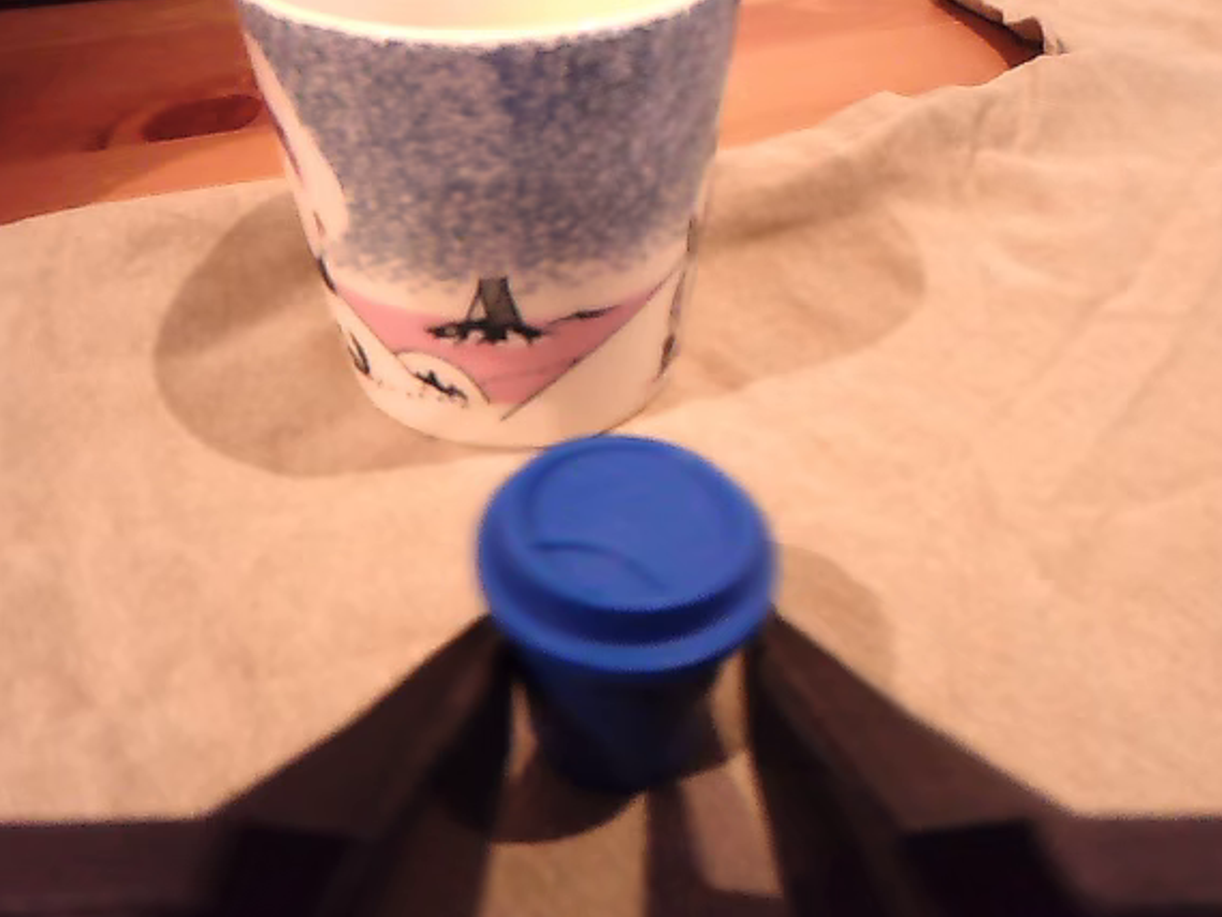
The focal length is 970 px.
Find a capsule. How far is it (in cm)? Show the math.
Pixel: (626, 574)
Edge pixels: (518, 651), (775, 546)
Apparent size = sqrt((775 - 518)**2 + (651 - 546)**2) = 278 px
Actual size ~ 3.1 cm
Distance = focal length * actual size / apparent size = 970 * 3.1 / 278 = 10.8 cm
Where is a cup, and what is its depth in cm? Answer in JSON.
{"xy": [495, 170], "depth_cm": 13.9}
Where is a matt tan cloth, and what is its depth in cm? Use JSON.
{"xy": [1008, 430], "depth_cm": 18.4}
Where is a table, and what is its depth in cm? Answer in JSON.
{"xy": [125, 110], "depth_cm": 29.7}
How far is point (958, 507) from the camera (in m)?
0.168
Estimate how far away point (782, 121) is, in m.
0.294
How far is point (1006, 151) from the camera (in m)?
0.261
